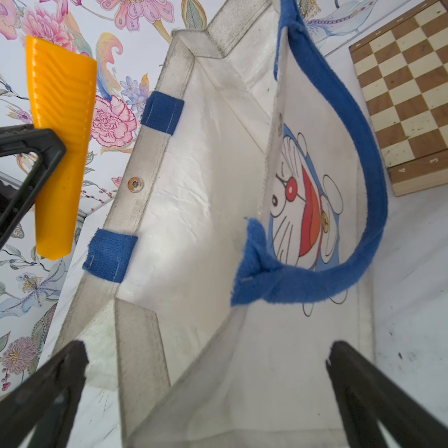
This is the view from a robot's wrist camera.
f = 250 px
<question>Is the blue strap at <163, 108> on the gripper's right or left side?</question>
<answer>Confirmed: left.</answer>
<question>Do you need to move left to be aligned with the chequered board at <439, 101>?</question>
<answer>No</answer>
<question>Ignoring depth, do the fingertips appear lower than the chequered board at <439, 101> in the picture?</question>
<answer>Yes.</answer>
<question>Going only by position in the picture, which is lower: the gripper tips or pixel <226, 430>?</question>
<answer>Pixel <226, 430> is lower in the picture.</answer>
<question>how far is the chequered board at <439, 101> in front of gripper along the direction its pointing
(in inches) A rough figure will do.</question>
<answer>9 inches forward.</answer>
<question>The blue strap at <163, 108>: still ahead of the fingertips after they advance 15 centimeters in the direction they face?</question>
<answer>Yes</answer>
